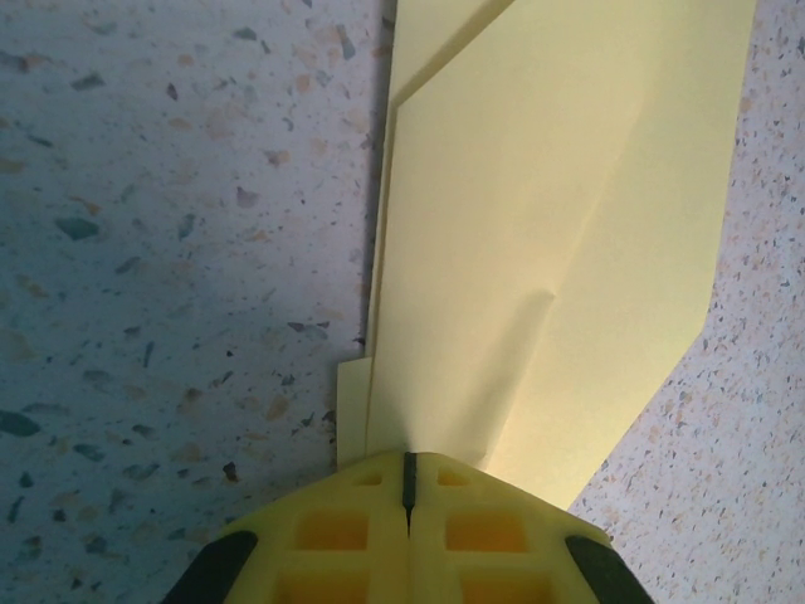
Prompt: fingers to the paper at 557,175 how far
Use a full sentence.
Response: From the fingertips, the distance to the paper at 557,175 comes to 66 mm.

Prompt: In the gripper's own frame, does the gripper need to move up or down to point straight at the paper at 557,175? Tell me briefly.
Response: You'd move up.

